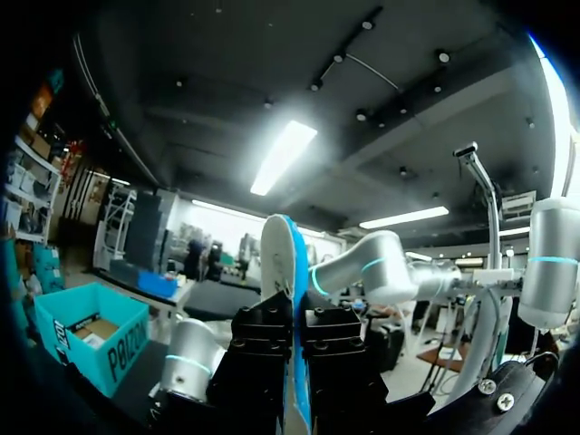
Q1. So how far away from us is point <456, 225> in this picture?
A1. Its depth is about 346.1 cm.

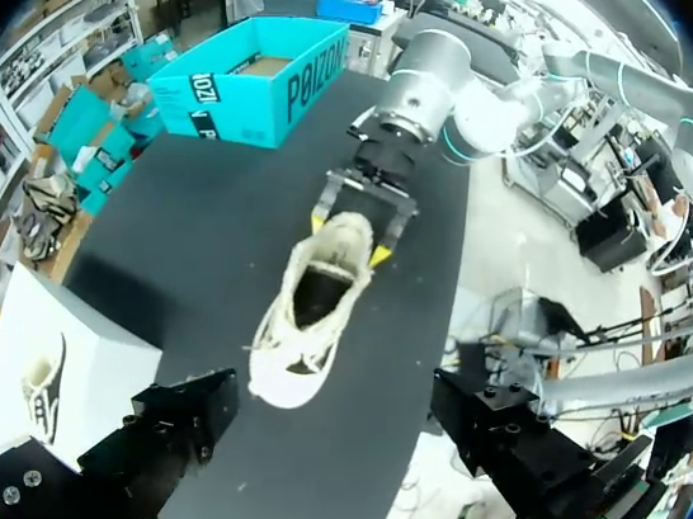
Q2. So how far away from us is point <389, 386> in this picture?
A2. Its depth is about 32.8 cm.

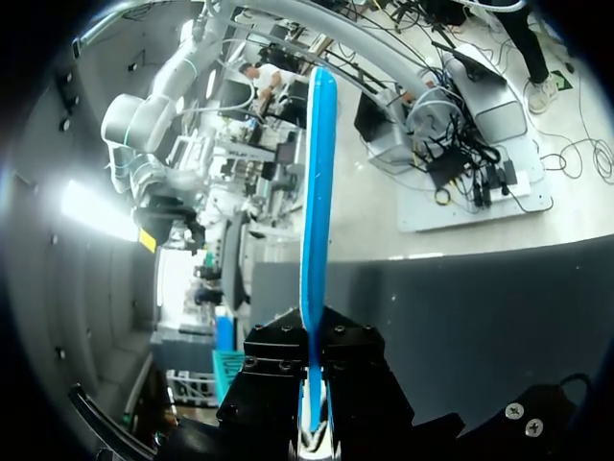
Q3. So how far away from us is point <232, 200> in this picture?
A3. Its depth is about 416.3 cm.

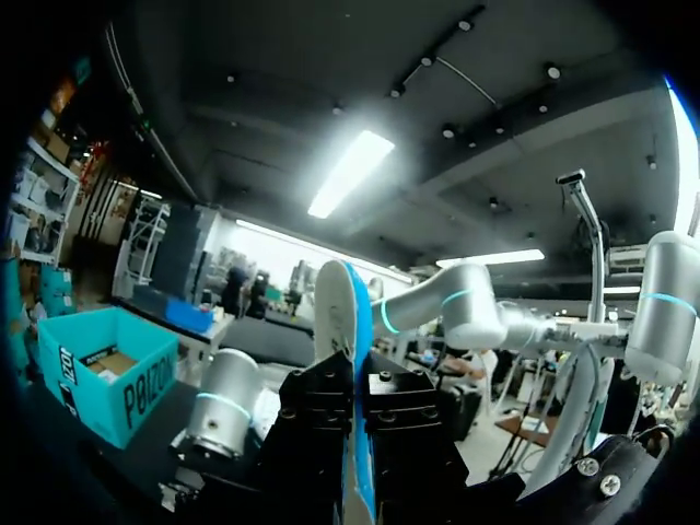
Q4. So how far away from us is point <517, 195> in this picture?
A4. Its depth is about 222.1 cm.

